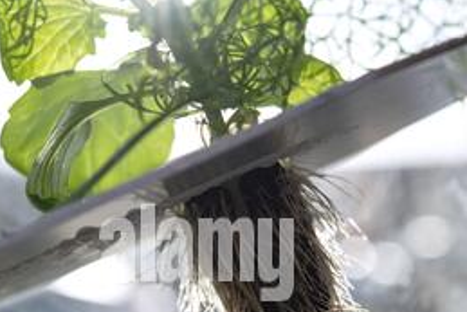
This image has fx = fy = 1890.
Work out how far the large green leaf at x=83, y=132 is from the camera's viewpoint.
Roughly 50.7 cm.
How far off is point x=118, y=128 from whoever took this picture?
Around 51.2 cm.
Camera distance of the plant stem at x=168, y=36?
The plant stem at x=168, y=36 sits about 48.5 cm away.
Give the depth of point x=192, y=49 relative to the camera.
Close to 48.9 cm.
what is distance of point x=170, y=269 to the camera
Point x=170, y=269 sits about 53.6 cm away.
Does point x=197, y=217 lie beyond 70 cm of the camera?
no
Distance of the plant stem at x=168, y=36 relative to the large green leaf at x=83, y=132?
~3.9 cm
